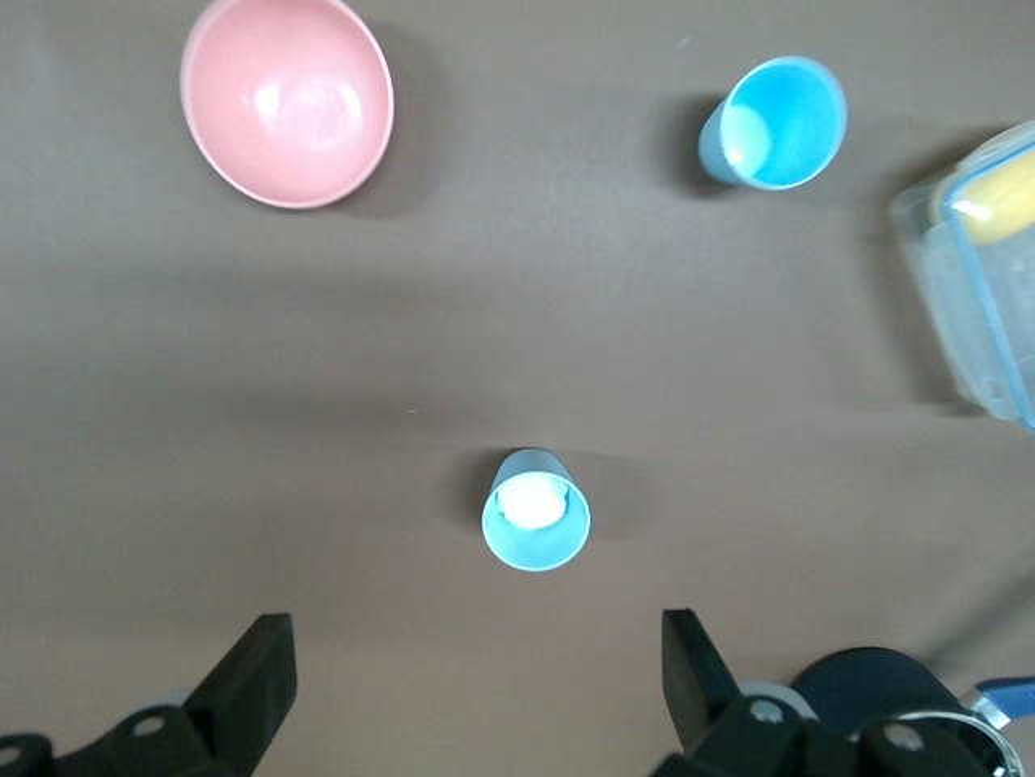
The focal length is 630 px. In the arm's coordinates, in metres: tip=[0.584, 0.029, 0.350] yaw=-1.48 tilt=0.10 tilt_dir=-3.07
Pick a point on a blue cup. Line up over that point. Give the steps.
Blue cup: at (773, 133)
Spot straight below the gripper: (504, 374)
Error right in the picture ≈ 0.199 m
Error up in the picture ≈ 0.177 m
Picture right, in the arm's axes = (cos(yaw), sin(yaw)) = (cos(-1.48), sin(-1.48)) = (0.091, -0.996)
Picture up, in the arm's axes = (-sin(yaw), cos(yaw)) = (0.996, 0.091)
Move = error right × picture right + error up × picture up = 0.199 × (0.091, -0.996) + 0.177 × (0.996, 0.091) = (0.194, -0.182) m
New position = tip + move = (0.584, 0.029) + (0.194, -0.182) = (0.778, -0.153) m
Length of the move = √(0.194² + (-0.182)²) = 0.266 m
Already lined up (within 0.02 m)? 0.266 ≥ 0.02, so no
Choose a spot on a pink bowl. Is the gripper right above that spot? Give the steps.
Pink bowl: at (285, 81)
Spot straight below the gripper: (504, 374)
Error right in the picture ≈ -0.147 m
Error up in the picture ≈ 0.213 m
Picture right, in the arm's axes = (cos(yaw), sin(yaw)) = (cos(-1.48), sin(-1.48)) = (0.091, -0.996)
Picture up, in the arm's axes = (-sin(yaw), cos(yaw)) = (0.996, 0.091)
Move = error right × picture right + error up × picture up = -0.147 × (0.091, -0.996) + 0.213 × (0.996, 0.091) = (0.199, 0.166) m
New position = tip + move = (0.584, 0.029) + (0.199, 0.166) = (0.783, 0.195) m
Length of the move = √(0.199² + 0.166²) = 0.259 m
Lined up (within 0.02 m)? 0.259 ≥ 0.02, so no
